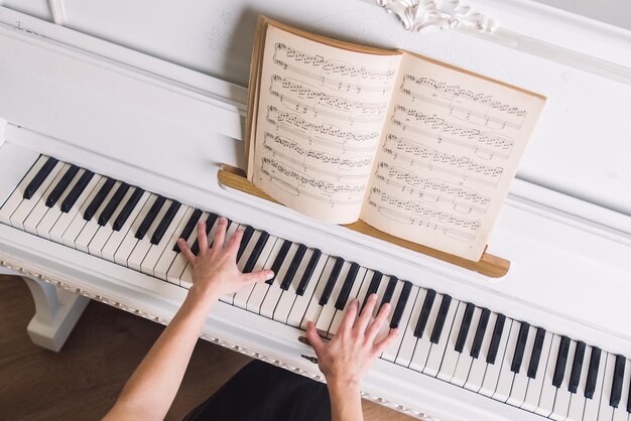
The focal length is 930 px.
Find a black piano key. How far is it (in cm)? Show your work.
Location: (617, 382)
Opposite edges: (614, 407), (621, 356)
Apparent size = √((621 - 614)² + (407 - 356)²) = 51 px
Real size ≈ 9.0 cm
Distance = focal length × real size / apparent size = 930 × 9.0 / 51 = 164.1 cm
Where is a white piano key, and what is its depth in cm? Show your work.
Location: (481, 359)
Opposite edges: (471, 390), (494, 313)
Apparent size = √((494 - 471)² + (390 - 313)²) = 80 px
Real size ≈ 13.8 cm
Distance = focal length × real size / apparent size = 930 × 13.8 / 80 = 160.4 cm
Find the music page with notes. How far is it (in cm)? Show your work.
Location: (448, 156)
Opposite edges: (419, 243), (476, 76)
Apparent size = √((476 - 419)² + (243 - 76)²) = 176 px
Real size ≈ 26.0 cm
Distance = focal length × real size / apparent size = 930 × 26.0 / 176 = 137.4 cm
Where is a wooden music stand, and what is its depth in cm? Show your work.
Location: (360, 227)
Opposite edges: (219, 174), (505, 273)
Apparent size = √((505 - 219)² + (273 - 174)²) = 303 px
Real size ≈ 50.2 cm
Distance = focal length × real size / apparent size = 930 × 50.2 / 303 = 154.1 cm
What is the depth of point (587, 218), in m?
1.43
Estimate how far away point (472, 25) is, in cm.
126.1
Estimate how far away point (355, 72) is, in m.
1.31
